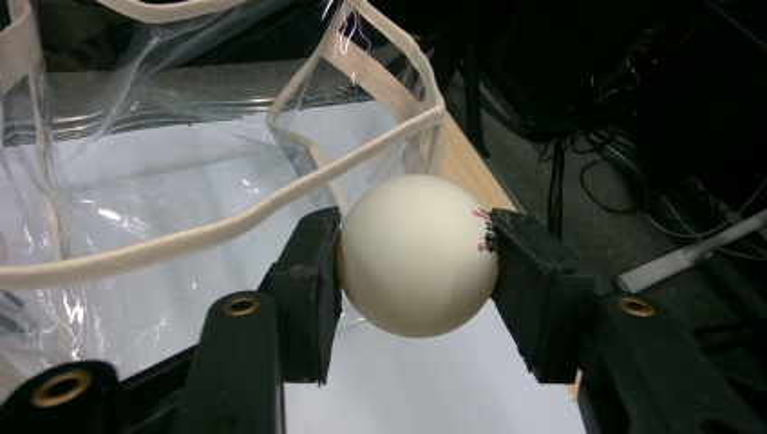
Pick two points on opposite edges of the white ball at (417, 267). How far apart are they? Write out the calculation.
Actual span ≈ 3.8 cm
Endpoints: (417, 176), (417, 335)
Span in the image = 335 - 176 = 159 px
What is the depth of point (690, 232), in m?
1.470
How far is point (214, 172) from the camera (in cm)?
39.6
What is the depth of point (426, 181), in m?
0.097
